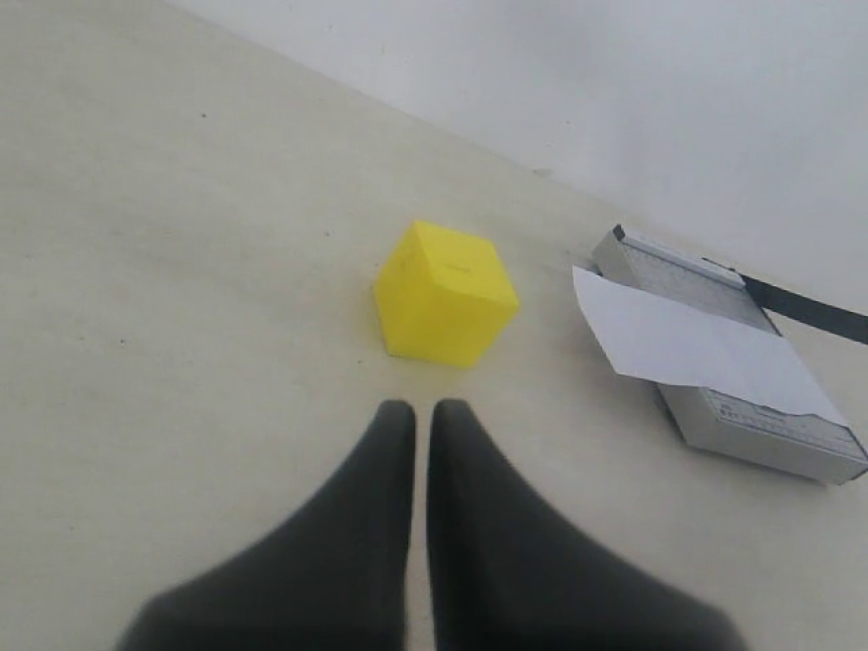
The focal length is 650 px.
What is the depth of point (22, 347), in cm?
28.5
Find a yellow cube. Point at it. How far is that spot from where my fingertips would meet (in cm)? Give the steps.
Where the fingertips would meet: pixel (423, 448), depth ≈ 12.1 cm
Yellow cube: pixel (444, 294), depth ≈ 36.6 cm
Forward = object depth − fingertip depth = 36.6 − 12.1 = 24.5 cm
Right of the fingertips ≈ 1.1 cm
Down from the fingertips ≈ -2.9 cm
Straight-line distance = √(forward² + right² + down²) = √(24.5² + 1.1² + (-2.9)²) = 24.7 cm
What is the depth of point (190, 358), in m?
0.324
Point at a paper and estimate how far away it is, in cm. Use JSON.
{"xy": [661, 339], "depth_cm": 50.5}
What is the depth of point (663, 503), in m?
0.424
